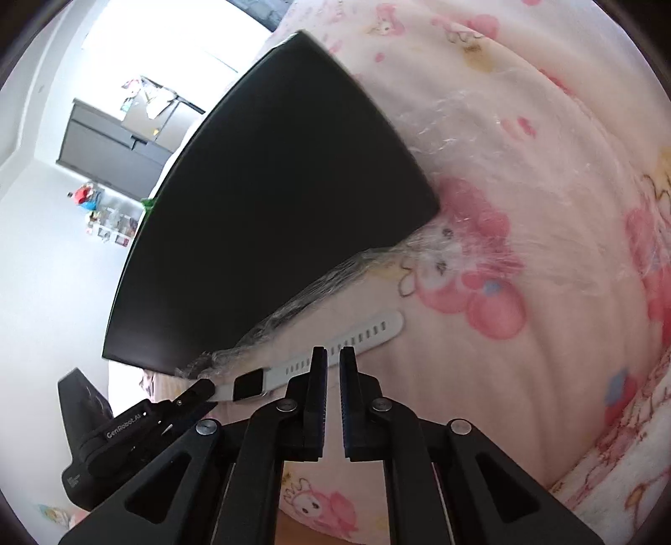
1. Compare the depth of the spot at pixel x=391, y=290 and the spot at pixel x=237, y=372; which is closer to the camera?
the spot at pixel x=391, y=290
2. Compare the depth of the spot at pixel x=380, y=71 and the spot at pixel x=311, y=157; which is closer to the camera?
the spot at pixel x=311, y=157
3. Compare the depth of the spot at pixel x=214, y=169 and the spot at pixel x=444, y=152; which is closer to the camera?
the spot at pixel x=214, y=169
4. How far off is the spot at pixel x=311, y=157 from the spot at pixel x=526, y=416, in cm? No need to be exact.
17 centimeters
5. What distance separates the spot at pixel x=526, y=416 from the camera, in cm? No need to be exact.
9 centimeters
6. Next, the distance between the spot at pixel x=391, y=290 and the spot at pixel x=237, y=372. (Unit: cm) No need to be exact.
17 centimeters
